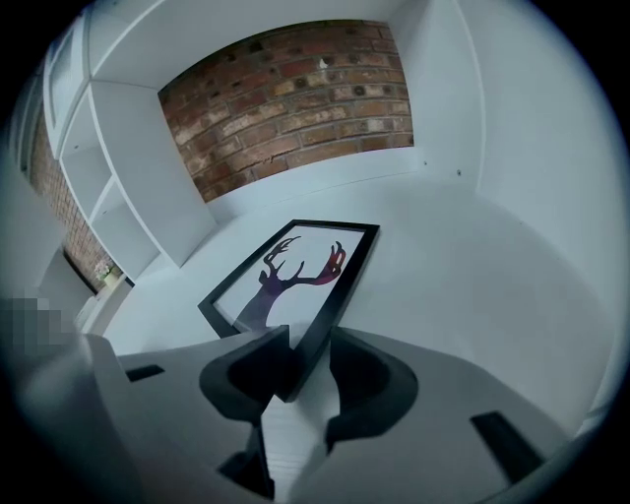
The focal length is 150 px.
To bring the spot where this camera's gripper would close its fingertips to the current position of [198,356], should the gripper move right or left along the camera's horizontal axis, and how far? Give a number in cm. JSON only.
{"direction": "left", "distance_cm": 4.6}

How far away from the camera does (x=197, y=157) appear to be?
1.238 feet

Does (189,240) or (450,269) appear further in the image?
(189,240)

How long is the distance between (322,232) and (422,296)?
0.140 metres

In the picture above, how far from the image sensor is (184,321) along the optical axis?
0.156m

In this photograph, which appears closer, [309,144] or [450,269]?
[450,269]

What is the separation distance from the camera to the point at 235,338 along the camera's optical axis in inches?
3.09

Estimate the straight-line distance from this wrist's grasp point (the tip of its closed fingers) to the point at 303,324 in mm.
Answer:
16

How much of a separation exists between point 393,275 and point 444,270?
0.185 ft

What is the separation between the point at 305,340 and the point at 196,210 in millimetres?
462

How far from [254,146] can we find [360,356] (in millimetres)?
555

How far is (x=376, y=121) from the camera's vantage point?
366 millimetres

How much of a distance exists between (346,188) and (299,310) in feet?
1.137

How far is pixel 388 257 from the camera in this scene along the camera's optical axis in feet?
0.516

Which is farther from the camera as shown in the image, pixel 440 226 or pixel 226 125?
pixel 226 125

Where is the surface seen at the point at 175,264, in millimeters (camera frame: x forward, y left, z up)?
(269, 312, -23)

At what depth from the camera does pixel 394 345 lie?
0.231ft

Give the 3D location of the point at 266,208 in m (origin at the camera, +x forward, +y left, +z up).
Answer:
(0.411, 0.134, 0.134)

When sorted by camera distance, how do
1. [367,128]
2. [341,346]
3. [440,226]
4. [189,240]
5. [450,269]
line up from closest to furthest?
[341,346] < [450,269] < [440,226] < [189,240] < [367,128]

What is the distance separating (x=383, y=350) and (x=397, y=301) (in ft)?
0.211

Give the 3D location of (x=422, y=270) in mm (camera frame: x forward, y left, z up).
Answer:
(132, -113, -16)

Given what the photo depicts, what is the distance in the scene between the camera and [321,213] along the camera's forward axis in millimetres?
286

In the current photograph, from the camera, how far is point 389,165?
0.374 metres

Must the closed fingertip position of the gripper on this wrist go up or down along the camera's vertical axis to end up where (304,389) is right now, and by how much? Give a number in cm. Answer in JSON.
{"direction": "down", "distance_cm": 4.1}

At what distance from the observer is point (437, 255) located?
139 millimetres

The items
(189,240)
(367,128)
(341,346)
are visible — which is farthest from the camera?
(367,128)

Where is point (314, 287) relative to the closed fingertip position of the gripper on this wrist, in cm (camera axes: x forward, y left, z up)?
(3.5, -0.9, 2.1)
